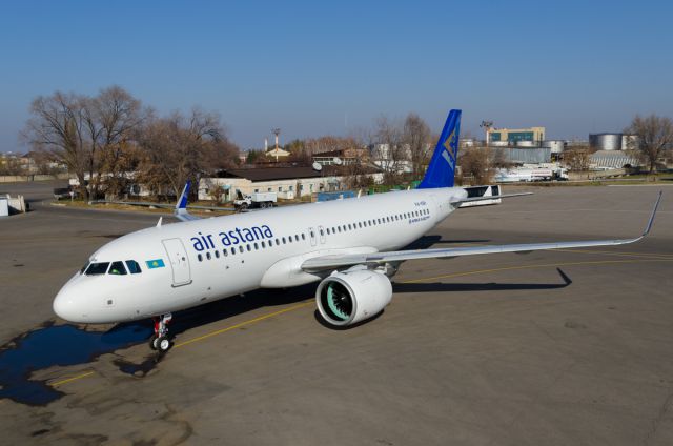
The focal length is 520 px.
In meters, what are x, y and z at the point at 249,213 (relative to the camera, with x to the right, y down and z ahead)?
(-3.87, -0.45, 23.12)

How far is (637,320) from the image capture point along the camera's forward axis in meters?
20.4

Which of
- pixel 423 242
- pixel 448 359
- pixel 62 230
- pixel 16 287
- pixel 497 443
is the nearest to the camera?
pixel 497 443

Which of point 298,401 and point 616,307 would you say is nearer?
point 298,401

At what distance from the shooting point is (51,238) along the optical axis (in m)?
46.3

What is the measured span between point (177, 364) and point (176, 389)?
6.79 feet

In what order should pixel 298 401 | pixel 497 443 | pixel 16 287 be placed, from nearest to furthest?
pixel 497 443 < pixel 298 401 < pixel 16 287

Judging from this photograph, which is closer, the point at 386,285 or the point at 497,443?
the point at 497,443

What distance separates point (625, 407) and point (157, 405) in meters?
12.5

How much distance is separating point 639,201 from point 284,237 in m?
60.8

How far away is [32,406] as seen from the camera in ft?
47.4

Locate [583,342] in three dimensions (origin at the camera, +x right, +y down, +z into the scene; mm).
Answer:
(8642, 4183, 18188)

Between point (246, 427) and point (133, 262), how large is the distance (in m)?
7.30

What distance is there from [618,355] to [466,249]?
6848 millimetres

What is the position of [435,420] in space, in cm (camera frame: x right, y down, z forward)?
(250, 495, 1304)

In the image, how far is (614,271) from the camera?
2847 cm

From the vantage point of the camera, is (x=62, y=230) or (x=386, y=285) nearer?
(x=386, y=285)

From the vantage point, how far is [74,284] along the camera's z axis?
659 inches

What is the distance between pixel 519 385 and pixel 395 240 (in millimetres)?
14514

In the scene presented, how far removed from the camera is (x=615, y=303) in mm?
22672

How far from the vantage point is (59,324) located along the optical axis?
22094 mm

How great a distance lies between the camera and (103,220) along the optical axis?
59094mm

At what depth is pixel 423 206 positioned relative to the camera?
30.8 meters
